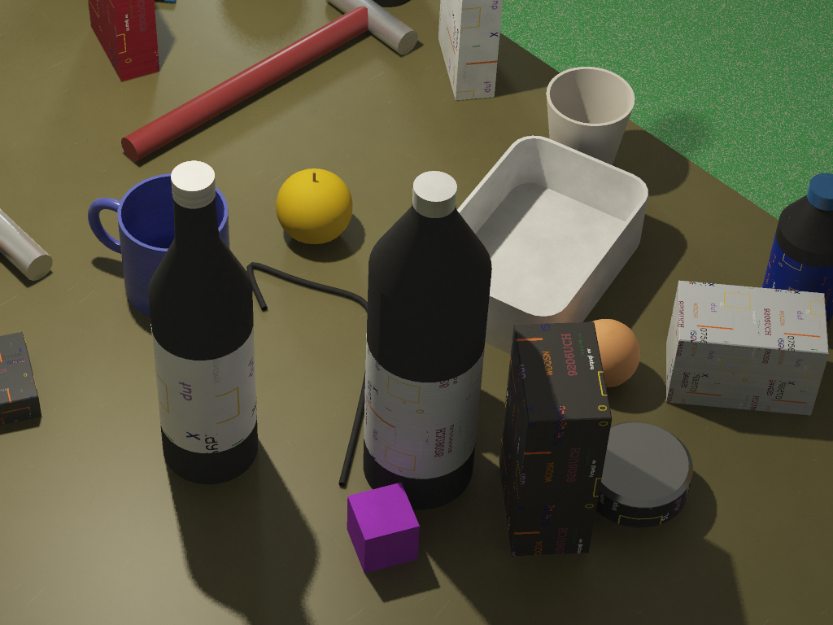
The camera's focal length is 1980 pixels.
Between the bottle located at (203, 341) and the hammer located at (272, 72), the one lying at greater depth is the hammer.
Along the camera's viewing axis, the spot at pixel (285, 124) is six feet out.
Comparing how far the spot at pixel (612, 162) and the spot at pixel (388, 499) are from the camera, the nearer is the spot at pixel (388, 499).
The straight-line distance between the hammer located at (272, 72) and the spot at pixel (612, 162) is one foot.
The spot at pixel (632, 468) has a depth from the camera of five feet.
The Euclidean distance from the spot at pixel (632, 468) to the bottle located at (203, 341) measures one foot.
